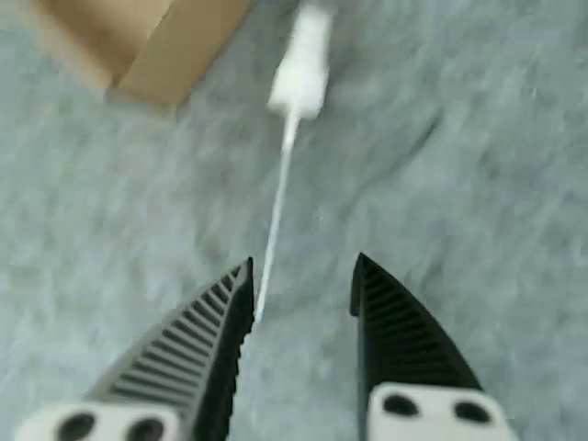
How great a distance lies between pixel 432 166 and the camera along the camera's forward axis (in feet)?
0.597

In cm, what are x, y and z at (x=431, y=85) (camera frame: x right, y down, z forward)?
(5.9, -6.0, 17.9)

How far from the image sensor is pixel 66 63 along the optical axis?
0.224 meters

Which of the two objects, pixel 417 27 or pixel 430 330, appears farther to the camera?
pixel 417 27

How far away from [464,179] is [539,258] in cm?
4.6

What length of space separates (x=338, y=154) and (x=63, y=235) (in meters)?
0.156

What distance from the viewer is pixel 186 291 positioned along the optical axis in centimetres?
21.3

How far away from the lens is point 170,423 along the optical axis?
0.229 ft

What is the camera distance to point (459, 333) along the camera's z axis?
18.6 cm

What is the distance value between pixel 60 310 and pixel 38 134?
0.323ft

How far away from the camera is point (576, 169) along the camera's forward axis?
170 millimetres

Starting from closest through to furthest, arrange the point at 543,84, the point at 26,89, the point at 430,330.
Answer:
the point at 430,330 → the point at 543,84 → the point at 26,89

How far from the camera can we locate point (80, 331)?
0.231 metres

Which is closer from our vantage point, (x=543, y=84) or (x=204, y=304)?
(x=204, y=304)

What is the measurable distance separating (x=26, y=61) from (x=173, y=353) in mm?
223

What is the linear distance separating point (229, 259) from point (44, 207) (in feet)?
0.366

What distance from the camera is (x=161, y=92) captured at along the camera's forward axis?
18.8 centimetres

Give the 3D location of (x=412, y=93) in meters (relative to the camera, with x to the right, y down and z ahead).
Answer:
(0.052, -0.057, 0.181)

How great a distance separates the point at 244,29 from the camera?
0.641 ft

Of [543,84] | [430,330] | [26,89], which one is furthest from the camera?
[26,89]

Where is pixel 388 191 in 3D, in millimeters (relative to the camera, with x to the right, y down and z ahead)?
(43, -15, 187)

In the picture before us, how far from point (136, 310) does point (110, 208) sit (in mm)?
56
